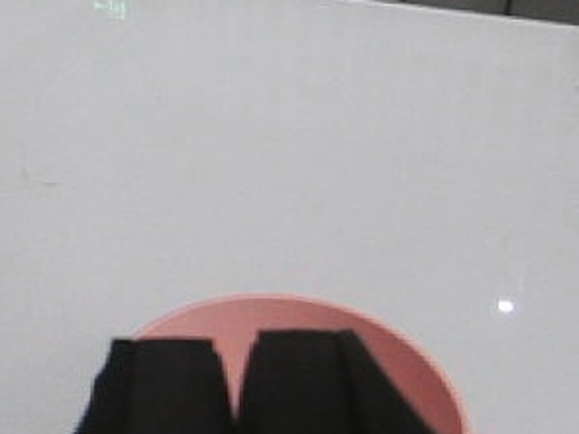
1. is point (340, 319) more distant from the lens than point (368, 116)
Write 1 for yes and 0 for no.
0
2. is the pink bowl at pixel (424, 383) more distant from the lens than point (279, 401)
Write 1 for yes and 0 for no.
1
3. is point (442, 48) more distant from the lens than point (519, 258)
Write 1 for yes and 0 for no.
1
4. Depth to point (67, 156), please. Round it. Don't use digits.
Sixty-one centimetres.
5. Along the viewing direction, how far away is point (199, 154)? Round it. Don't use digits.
Sixty-three centimetres.
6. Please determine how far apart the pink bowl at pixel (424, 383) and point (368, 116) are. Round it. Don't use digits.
Thirty-three centimetres.
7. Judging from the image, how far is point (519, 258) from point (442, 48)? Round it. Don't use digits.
Twenty-nine centimetres.
